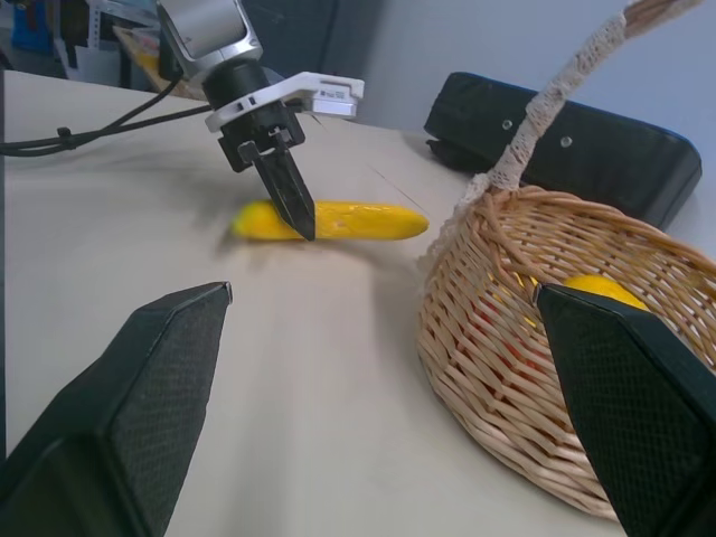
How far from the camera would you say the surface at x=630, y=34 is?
About 23.6 cm from the camera.
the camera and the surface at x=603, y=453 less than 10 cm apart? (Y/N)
Y
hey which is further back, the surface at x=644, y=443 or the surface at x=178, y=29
The farther one is the surface at x=178, y=29.
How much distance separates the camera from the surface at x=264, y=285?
I'd say 32.2 cm.
